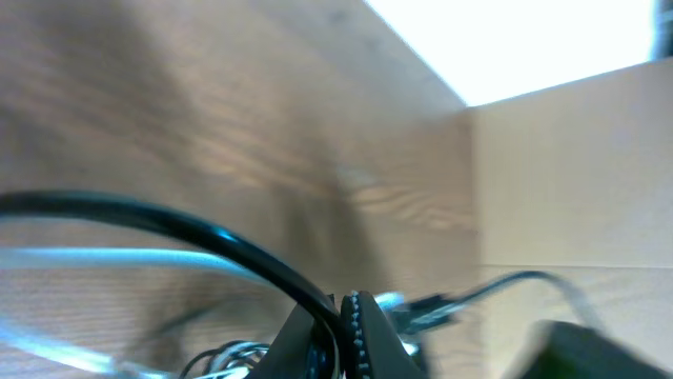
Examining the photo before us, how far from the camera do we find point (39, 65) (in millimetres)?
218

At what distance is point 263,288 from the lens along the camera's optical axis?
33.3 centimetres

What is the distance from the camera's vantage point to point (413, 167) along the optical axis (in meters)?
0.604

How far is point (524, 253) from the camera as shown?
0.772 m

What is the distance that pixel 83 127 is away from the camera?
9.18 inches

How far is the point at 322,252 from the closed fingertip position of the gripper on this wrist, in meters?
0.311

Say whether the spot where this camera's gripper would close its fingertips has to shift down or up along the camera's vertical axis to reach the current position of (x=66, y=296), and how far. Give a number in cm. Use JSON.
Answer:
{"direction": "down", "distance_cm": 3.4}

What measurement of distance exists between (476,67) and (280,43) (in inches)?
20.33

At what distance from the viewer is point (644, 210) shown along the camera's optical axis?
666 millimetres

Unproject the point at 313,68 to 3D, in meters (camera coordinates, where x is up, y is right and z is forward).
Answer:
(0.152, -0.032, 0.427)

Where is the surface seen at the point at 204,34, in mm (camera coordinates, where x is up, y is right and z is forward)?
(144, -124, 313)

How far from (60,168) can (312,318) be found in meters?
0.232

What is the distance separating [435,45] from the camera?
0.665 meters

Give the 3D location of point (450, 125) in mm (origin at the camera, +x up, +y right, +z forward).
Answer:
(145, 250, 767)

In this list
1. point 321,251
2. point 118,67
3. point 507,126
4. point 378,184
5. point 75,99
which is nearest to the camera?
point 75,99

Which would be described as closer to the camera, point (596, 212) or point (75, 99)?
point (75, 99)

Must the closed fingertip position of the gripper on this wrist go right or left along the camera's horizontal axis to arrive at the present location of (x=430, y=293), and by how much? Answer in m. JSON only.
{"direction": "right", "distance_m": 0.163}

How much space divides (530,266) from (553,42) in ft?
1.544

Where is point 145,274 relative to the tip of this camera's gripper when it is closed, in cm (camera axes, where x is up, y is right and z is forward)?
(-2.9, -14.4, 15.9)

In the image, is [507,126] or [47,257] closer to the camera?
[47,257]

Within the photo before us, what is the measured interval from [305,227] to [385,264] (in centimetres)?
17.1

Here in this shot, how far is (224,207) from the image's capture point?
1.017ft

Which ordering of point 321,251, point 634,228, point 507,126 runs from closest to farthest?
point 321,251
point 634,228
point 507,126

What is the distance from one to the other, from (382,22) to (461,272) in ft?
1.689

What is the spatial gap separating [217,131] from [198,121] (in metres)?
0.019

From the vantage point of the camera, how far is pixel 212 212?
301 millimetres

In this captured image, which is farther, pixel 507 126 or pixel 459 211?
pixel 507 126
